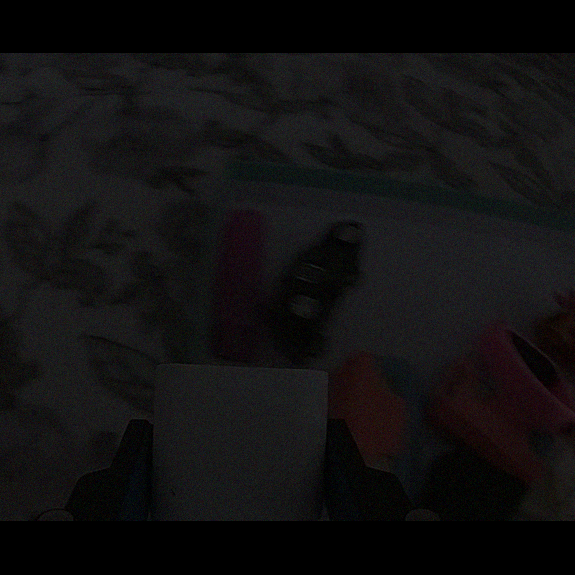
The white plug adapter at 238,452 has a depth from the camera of 100 millimetres.
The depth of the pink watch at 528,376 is 193 millimetres.
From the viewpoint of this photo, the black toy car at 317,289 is 208 millimetres away.
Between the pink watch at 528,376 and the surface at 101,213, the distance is 235 millimetres.
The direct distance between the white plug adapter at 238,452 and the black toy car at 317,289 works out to 115 millimetres.
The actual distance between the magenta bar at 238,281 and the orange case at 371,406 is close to 86 millimetres.
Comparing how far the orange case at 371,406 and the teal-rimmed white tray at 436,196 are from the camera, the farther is the teal-rimmed white tray.
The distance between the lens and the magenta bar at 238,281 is 228 millimetres.
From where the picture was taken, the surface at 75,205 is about 250 millimetres away.
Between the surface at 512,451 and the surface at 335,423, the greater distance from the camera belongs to the surface at 512,451.
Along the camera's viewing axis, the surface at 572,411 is 194 millimetres out.
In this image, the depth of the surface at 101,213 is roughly 250 millimetres.
